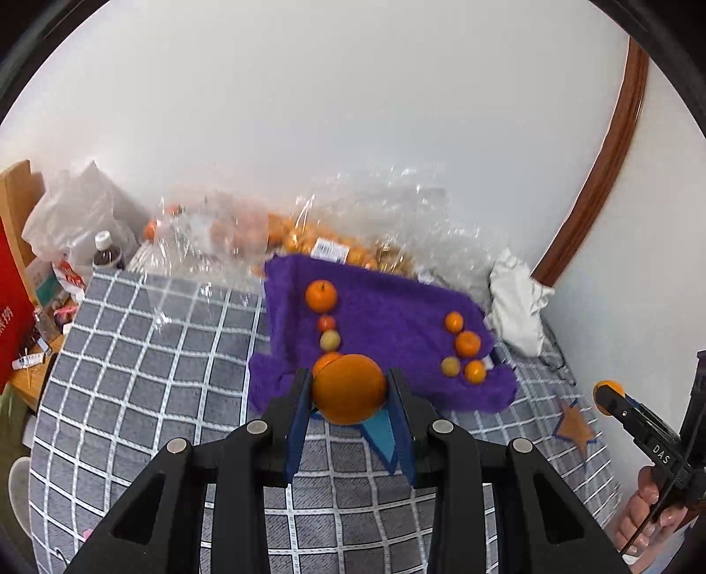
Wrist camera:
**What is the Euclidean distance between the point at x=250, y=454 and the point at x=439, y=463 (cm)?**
approx 5.4cm

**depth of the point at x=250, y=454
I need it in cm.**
Somewhere near 6.4cm.

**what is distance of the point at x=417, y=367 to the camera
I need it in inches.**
Somewhere near 13.9in.

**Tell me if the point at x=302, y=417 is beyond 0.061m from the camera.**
yep

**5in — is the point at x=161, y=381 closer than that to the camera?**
nope

